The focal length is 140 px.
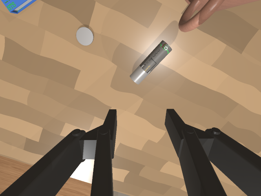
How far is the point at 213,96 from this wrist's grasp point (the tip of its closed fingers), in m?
0.17

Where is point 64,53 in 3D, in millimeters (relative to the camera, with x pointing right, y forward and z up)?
(-93, 202, 62)

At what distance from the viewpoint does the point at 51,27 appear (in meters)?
0.19

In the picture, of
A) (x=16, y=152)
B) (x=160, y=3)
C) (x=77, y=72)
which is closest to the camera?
(x=160, y=3)

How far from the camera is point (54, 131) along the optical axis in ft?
0.84

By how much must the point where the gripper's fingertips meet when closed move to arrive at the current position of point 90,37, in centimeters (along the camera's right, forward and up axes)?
(-6.2, 8.1, 9.6)

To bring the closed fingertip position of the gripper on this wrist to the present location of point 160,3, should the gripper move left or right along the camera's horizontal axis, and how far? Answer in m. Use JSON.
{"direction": "right", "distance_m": 0.029}

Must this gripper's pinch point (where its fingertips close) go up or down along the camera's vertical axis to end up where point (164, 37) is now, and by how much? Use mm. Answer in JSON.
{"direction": "up", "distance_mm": 97}

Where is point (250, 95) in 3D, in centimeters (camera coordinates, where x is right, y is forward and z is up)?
(19.3, 23.0, 0.4)

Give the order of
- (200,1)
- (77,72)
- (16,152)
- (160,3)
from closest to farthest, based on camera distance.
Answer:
(200,1)
(160,3)
(77,72)
(16,152)

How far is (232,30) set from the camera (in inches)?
7.53

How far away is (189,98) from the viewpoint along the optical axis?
232mm

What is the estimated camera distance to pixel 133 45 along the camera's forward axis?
19.9 centimetres

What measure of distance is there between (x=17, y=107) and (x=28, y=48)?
0.338 ft

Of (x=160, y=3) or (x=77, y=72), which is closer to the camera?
(x=160, y=3)

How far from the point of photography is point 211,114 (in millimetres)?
244

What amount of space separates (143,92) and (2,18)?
21.2 cm

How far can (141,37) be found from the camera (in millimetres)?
194

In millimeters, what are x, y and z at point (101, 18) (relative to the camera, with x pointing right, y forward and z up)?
(-37, 185, 102)

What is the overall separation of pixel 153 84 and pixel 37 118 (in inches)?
8.07

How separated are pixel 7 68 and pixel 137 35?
0.20m

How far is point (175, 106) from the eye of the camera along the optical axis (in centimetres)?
23.8

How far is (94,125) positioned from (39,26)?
0.17m

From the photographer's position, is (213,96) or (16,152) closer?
(213,96)

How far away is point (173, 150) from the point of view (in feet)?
0.91

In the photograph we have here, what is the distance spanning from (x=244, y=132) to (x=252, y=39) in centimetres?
16.1
